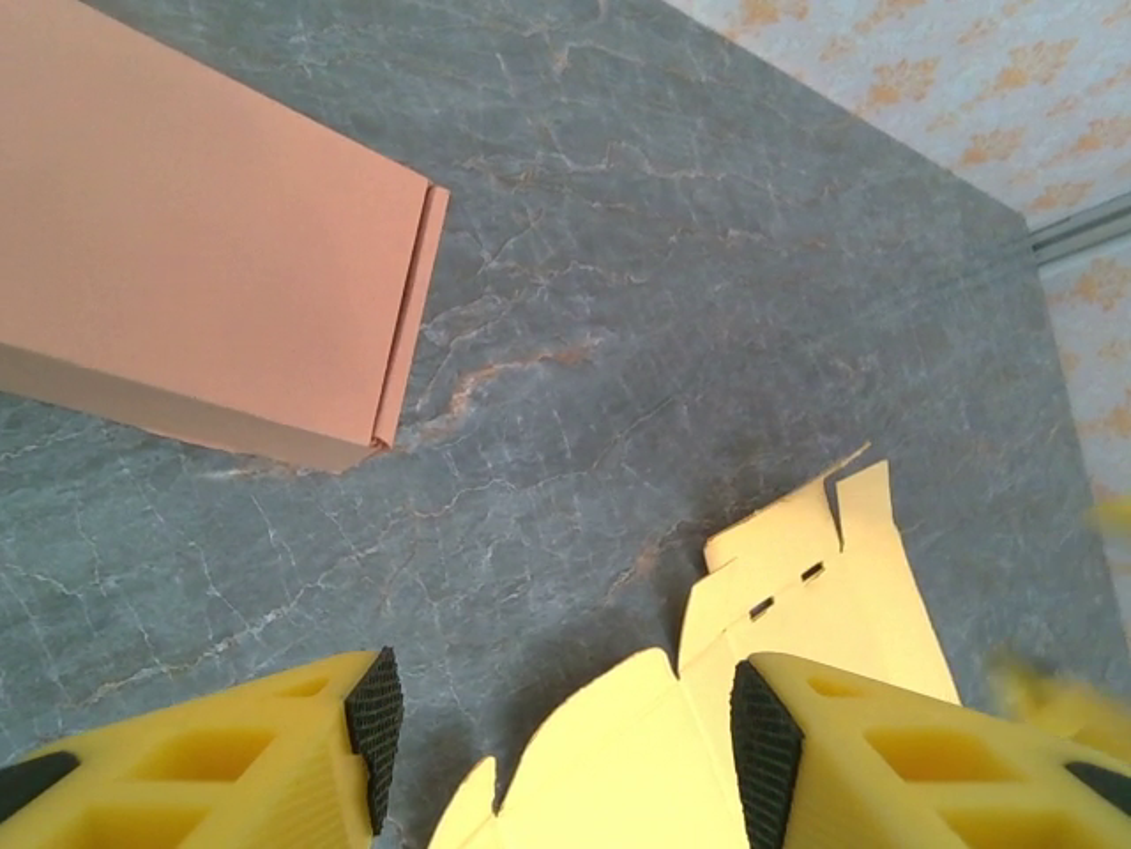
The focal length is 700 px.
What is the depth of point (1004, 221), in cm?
67.7
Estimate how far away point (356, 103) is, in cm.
28.7
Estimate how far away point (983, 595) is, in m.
0.488
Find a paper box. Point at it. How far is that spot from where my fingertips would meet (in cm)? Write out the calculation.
Where the fingertips would meet: at (565, 683), depth ≈ 9.4 cm
Paper box: at (218, 264), depth ≈ 20.0 cm
Forward = object depth - fingertip depth = 20.0 - 9.4 = 10.6 cm
Right of the fingertips ≈ -9.9 cm
Down from the fingertips ≈ -8.1 cm
Total distance = sqrt(forward^2 + right^2 + down^2) = sqrt(10.6^2 + (-9.9)^2 + (-8.1)^2) = 16.6 cm
